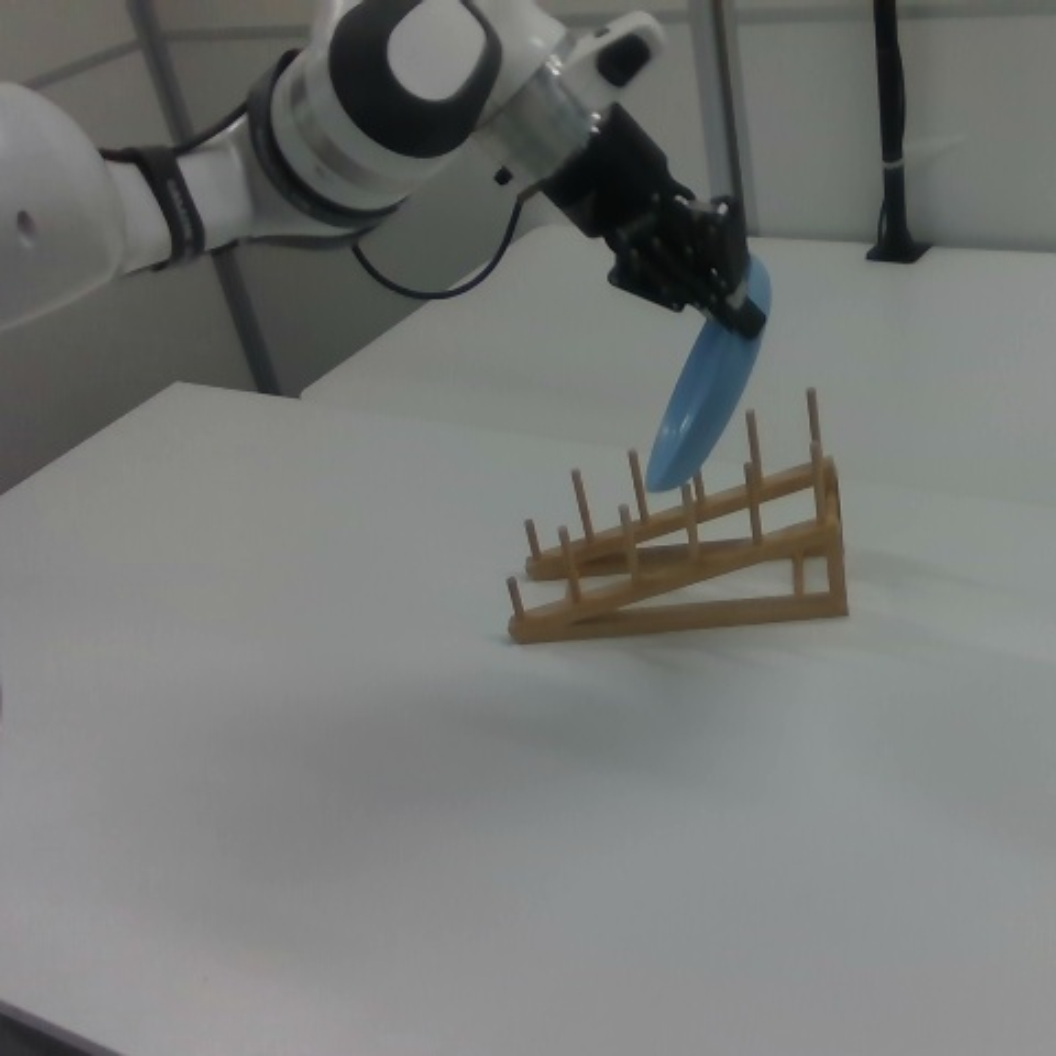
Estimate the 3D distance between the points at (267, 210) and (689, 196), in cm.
26.2
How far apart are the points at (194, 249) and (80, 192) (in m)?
0.162
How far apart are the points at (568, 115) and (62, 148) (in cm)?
31.0
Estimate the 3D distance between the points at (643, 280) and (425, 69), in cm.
24.1
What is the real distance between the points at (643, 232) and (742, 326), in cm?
9.6
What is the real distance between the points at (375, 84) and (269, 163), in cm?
10.5
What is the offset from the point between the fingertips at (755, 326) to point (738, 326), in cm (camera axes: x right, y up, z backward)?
-1.3, -0.1, 0.5
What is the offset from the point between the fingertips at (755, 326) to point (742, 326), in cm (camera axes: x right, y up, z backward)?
-1.0, -0.2, 1.2
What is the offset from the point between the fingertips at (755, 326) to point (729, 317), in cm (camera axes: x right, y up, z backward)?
-1.9, 0.5, 0.9
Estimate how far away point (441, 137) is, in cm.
74.9
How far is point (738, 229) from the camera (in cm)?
87.3
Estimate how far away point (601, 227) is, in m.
0.863
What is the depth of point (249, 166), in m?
0.794
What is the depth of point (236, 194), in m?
0.786
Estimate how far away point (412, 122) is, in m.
0.735
